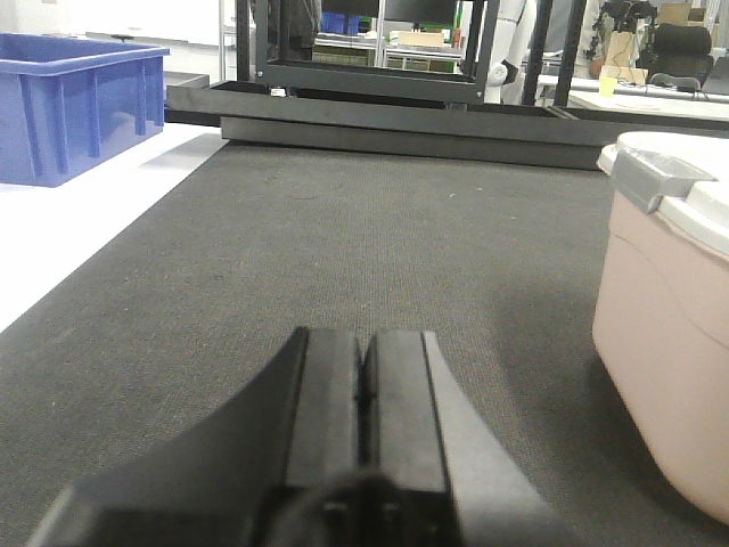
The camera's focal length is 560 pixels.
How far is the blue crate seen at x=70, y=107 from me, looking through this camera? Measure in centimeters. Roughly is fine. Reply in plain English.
By my estimate, the blue crate seen at x=70, y=107 is 75 cm from the camera.

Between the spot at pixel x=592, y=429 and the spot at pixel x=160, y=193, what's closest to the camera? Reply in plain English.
Of the spot at pixel x=592, y=429 and the spot at pixel x=160, y=193, the camera is closer to the spot at pixel x=592, y=429.

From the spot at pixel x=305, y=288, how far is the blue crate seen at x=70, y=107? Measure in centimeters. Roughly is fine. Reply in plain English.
The 3D distance between the spot at pixel x=305, y=288 and the blue crate seen at x=70, y=107 comes to 48 cm.

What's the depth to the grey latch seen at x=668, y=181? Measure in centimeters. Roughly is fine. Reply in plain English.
Relative to the camera, the grey latch seen at x=668, y=181 sits at a depth of 29 cm.

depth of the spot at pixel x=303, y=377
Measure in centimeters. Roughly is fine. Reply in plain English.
The spot at pixel x=303, y=377 appears at a camera distance of 9 cm.

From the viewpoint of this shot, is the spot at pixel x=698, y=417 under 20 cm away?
No.

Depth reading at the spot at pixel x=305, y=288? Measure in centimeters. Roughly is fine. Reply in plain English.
The spot at pixel x=305, y=288 lies at roughly 49 cm from the camera.

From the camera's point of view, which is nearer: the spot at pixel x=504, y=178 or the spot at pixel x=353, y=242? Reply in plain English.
Comparing the spot at pixel x=504, y=178 and the spot at pixel x=353, y=242, the smaller distance from the camera belongs to the spot at pixel x=353, y=242.

